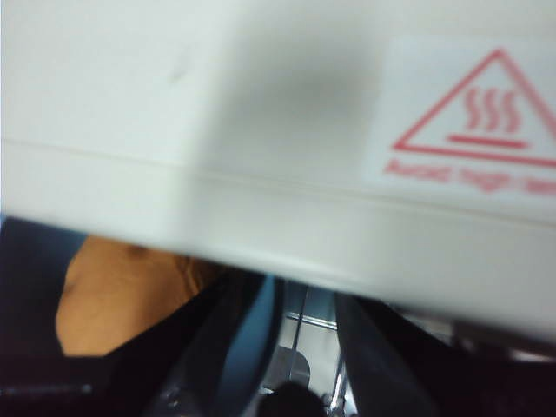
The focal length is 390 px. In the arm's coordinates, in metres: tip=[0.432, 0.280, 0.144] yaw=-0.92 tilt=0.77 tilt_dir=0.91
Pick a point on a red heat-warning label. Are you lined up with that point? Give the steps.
Red heat-warning label: at (473, 117)
Spot straight below the gripper: (284, 282)
Gap right in the picture ≈ 0.045 m
Gap up in the picture ≈ 0.007 m
Picture right, in the arm's axes = (cos(yaw), sin(yaw)) = (cos(-0.92), sin(-0.92)) = (0.606, -0.796)
Picture up, in the arm's axes = (-sin(yaw), cos(yaw)) = (0.796, 0.606)
Move = gap right × picture right + gap up × picture up = 0.045 × (0.606, -0.796) + 0.007 × (0.796, 0.606) = (0.033, -0.032) m
New position = tip + move = (0.432, 0.280) + (0.033, -0.032) = (0.465, 0.248) m
Length of the move = √(0.033² + (-0.032)²) = 0.046 m
Lined up (within 0.02 m)? 0.046 ≥ 0.02, so no
